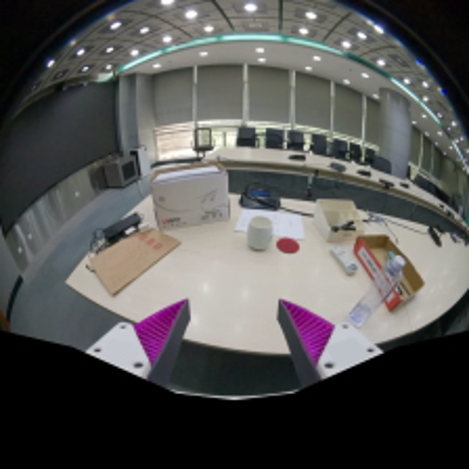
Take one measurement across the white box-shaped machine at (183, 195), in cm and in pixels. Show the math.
Actual size ≈ 29.7 cm
Endpoints: (154, 200), (227, 189)
Size in pixels = sqrt((227 - 154)^2 + (200 - 189)^2) = 74 px
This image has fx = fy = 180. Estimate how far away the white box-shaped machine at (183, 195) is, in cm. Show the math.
Distance = focal length * actual size / size in pixels = 180 * 29.7 / 74 = 72.2 cm
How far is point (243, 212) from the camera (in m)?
0.891
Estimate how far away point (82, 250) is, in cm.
187.1
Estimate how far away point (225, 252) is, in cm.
65.3
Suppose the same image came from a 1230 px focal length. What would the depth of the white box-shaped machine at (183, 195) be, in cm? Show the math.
Distance = focal length * actual size / size in pixels = 1230 * 29.7 / 74 = 493.7 cm
